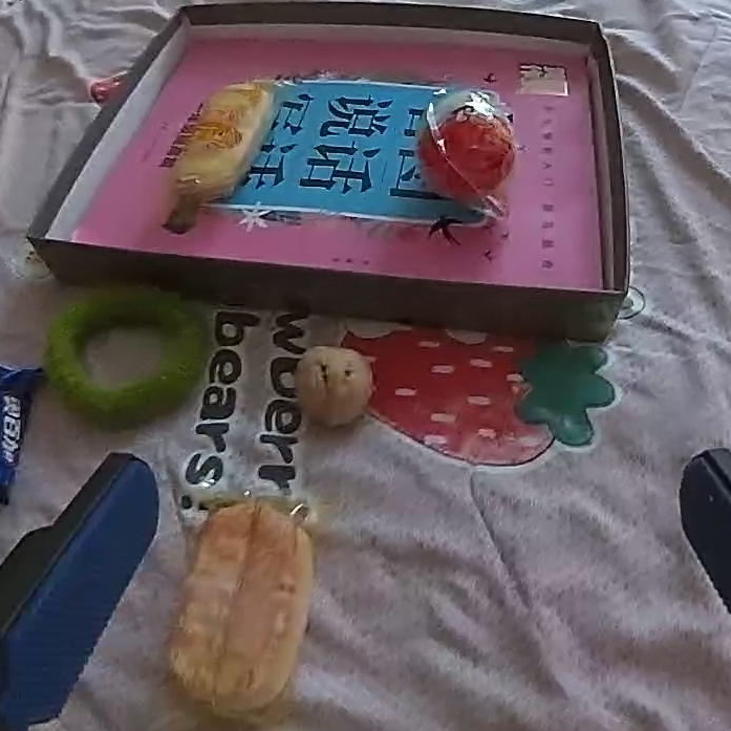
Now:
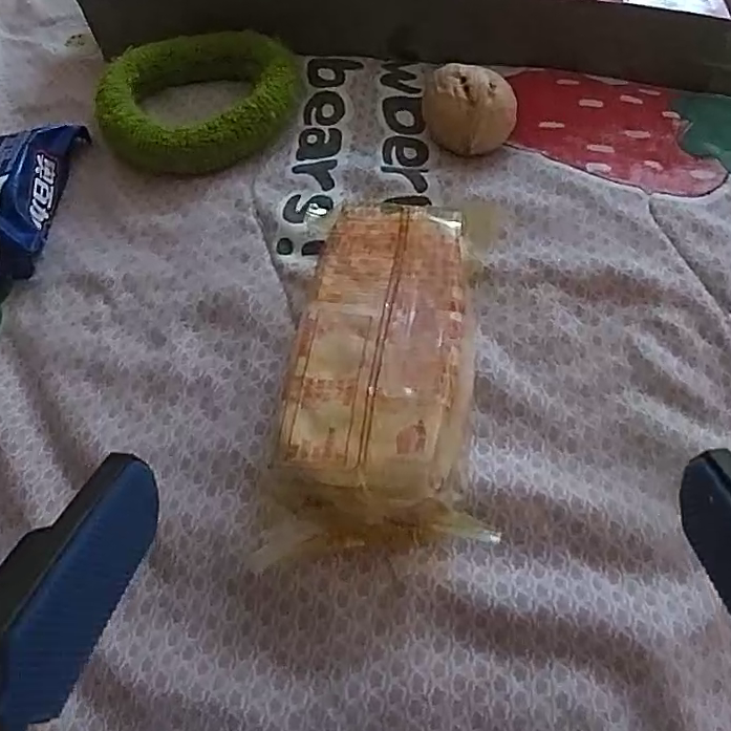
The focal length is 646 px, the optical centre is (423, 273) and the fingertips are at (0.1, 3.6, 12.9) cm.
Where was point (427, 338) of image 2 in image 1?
[261, 611]
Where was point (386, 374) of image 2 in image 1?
[232, 634]
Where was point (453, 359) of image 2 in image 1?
[279, 626]
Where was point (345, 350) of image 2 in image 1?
[209, 613]
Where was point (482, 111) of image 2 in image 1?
[336, 399]
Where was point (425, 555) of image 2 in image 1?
out of view
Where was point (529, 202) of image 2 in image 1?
[369, 477]
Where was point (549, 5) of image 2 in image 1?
[408, 284]
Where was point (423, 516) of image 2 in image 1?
[262, 716]
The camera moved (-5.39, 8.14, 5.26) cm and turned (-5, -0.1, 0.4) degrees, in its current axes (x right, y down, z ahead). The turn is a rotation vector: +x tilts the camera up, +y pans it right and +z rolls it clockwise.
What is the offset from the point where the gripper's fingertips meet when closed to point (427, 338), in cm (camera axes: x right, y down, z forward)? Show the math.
Same point in image 1: (261, 611)
Lens distortion: too large to triangulate
Depth by eye: about 14.6 cm
Right of the camera = (x - centre x) * depth / focal length = (427 - 423) * 14.6 / 646 = 0.1 cm
Down from the camera = (y - centre y) * depth / focal length = (338 - 273) * 14.6 / 646 = 1.5 cm
Offset = (right, down, depth) - fingertips = (0.1, 1.5, 14.6) - (0.1, 3.6, 12.9) = (0.0, -2.1, 1.7) cm
Would closing now pinch that exact spot? no
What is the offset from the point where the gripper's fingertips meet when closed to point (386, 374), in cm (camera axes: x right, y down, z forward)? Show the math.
Same point in image 1: (232, 634)
Lens distortion: too large to triangulate
Depth by eye: about 14.0 cm
Right of the camera = (x - centre x) * depth / focal length = (386 - 423) * 14.0 / 646 = -0.8 cm
Down from the camera = (y - centre y) * depth / focal length = (374 - 273) * 14.0 / 646 = 2.2 cm
Offset = (right, down, depth) - fingertips = (-0.8, 2.2, 14.0) - (0.1, 3.6, 12.9) = (-0.9, -1.4, 1.1) cm
Would closing now pinch that exact spot? maybe
